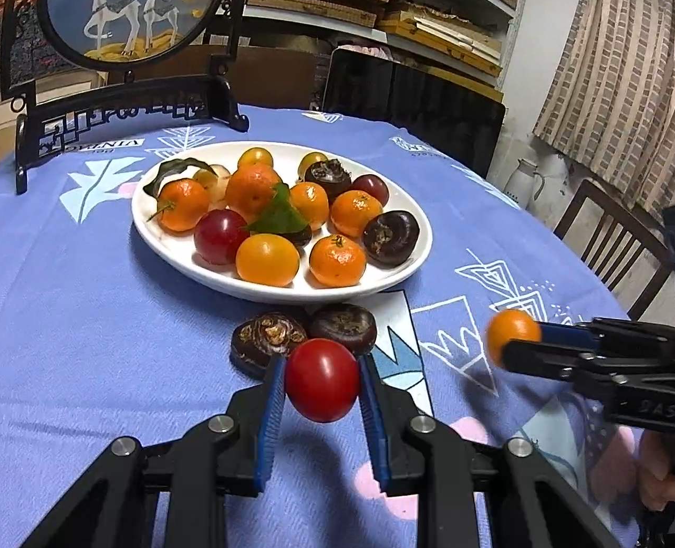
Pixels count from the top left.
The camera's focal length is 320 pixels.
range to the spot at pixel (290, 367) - 11 cm
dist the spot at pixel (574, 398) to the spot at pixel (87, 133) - 66 cm
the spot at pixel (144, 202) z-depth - 21 cm
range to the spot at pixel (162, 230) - 22 cm
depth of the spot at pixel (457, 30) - 116 cm
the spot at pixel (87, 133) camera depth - 34 cm
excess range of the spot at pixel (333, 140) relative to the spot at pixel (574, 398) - 35 cm
